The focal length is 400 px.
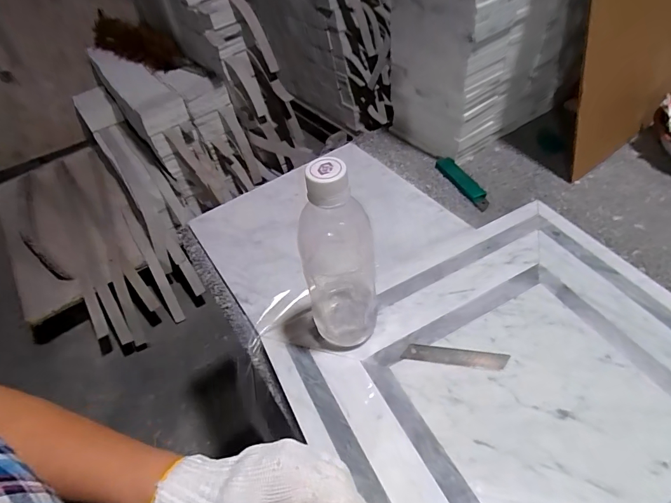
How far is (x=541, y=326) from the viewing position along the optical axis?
0.412 metres

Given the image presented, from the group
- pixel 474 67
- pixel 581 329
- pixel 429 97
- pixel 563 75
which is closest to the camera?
pixel 581 329

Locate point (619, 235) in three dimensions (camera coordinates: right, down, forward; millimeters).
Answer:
(369, -20, 516)

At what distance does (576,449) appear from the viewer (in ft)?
1.092

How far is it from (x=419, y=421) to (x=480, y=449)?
0.180 feet

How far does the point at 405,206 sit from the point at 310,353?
264 mm

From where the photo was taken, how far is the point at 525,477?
0.322 metres

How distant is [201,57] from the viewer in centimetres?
151.0

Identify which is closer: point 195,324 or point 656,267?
point 656,267

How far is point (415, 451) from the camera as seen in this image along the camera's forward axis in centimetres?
34.3

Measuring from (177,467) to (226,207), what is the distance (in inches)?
16.31

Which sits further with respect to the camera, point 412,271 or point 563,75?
point 563,75

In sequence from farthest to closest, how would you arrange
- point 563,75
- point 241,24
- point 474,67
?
point 241,24
point 563,75
point 474,67

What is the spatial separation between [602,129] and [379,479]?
1.847ft

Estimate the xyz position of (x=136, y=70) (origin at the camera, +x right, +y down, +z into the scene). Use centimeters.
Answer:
(-85.0, -77.4, 169.5)

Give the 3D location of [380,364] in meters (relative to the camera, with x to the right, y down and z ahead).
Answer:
(0.045, 0.114, 0.400)

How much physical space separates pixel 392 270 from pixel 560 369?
0.666 feet

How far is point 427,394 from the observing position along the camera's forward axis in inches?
14.75

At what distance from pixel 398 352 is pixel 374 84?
4.907 feet

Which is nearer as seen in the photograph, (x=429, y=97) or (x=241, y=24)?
(x=429, y=97)

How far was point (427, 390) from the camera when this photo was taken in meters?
0.376

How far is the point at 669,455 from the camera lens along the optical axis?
32.4 centimetres

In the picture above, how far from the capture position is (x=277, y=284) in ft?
1.619
